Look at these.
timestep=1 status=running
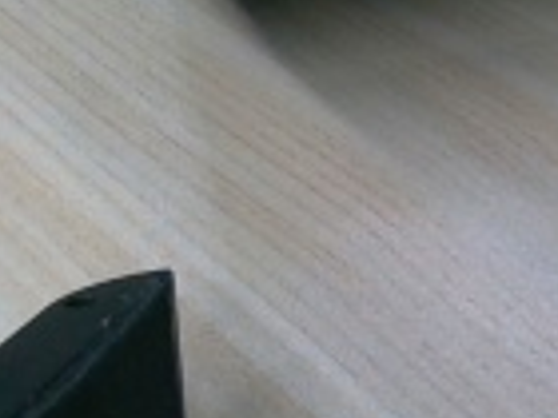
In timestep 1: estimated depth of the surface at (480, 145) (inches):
5
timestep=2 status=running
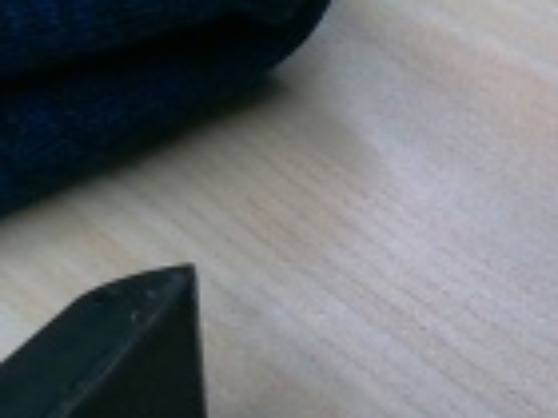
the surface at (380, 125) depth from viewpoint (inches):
5
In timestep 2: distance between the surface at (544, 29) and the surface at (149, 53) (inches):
2
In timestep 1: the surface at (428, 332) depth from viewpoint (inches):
4
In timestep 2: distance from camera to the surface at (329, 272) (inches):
5
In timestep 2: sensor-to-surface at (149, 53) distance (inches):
5
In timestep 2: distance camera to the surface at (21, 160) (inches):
5
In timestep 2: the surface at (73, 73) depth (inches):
5
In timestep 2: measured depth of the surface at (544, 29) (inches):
5
